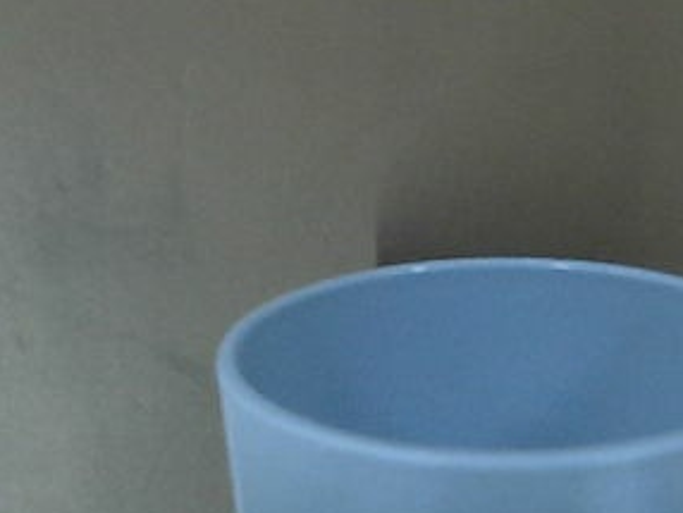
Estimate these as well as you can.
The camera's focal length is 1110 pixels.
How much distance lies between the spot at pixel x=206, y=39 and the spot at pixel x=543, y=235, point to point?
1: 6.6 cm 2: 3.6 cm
1
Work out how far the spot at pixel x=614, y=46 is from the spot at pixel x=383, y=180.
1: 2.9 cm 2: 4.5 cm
2
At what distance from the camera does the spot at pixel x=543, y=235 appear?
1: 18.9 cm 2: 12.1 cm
1
